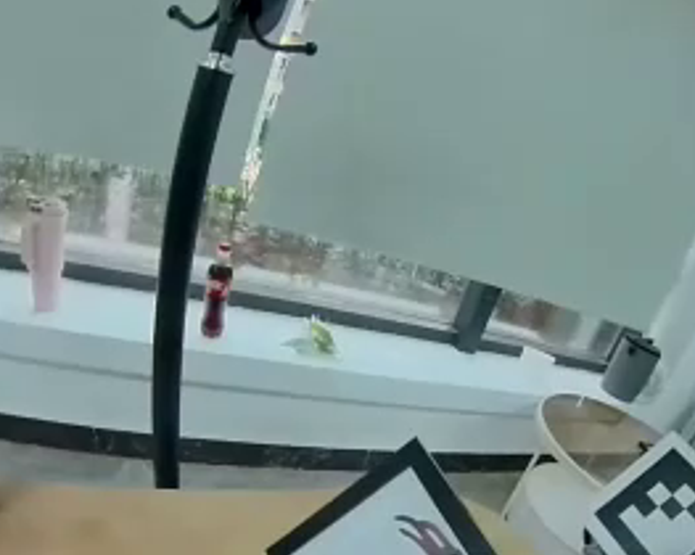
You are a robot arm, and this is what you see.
**Question:** Point to the black coat stand, then give the depth in m. If something is missing from the image, reply 'unknown'.
**Answer:** 181,231, 0.619 metres

